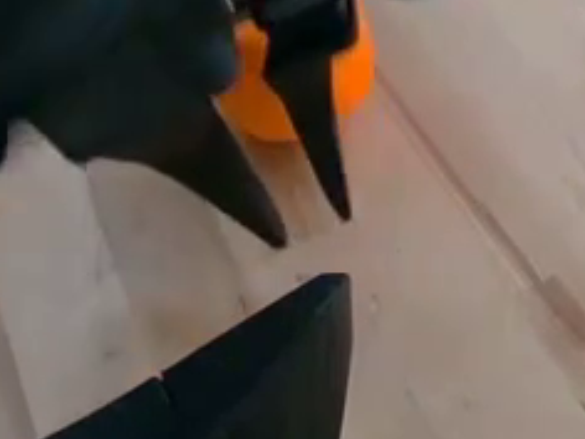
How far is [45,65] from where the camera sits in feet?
0.599

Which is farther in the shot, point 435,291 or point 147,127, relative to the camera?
point 435,291

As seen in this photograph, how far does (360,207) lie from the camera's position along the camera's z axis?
1.150 feet

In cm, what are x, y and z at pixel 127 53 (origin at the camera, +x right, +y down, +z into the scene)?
(-3.5, -3.7, 18.9)

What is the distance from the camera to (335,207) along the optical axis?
11.23 inches

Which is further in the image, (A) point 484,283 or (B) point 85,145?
(A) point 484,283

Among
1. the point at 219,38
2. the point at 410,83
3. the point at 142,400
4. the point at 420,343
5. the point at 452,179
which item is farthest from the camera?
the point at 410,83

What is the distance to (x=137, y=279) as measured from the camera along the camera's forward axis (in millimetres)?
344

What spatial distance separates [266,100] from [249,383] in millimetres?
278

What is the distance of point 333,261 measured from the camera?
0.337 m

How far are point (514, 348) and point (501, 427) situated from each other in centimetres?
3.2

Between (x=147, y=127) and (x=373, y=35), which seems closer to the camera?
(x=147, y=127)

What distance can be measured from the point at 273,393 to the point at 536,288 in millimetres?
257

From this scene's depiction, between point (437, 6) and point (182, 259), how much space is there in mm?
188

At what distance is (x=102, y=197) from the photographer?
1.215 ft

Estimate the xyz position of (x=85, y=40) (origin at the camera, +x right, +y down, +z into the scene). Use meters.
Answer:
(-0.042, -0.038, 0.181)

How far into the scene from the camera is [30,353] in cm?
33.1

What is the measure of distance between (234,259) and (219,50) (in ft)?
0.510

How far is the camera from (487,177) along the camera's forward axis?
35.0cm

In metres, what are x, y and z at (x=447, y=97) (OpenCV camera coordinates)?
(0.074, -0.058, 0.379)

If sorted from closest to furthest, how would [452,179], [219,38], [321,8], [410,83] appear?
1. [219,38]
2. [321,8]
3. [452,179]
4. [410,83]

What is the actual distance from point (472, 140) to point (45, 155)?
0.622 feet

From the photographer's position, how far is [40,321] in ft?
1.111
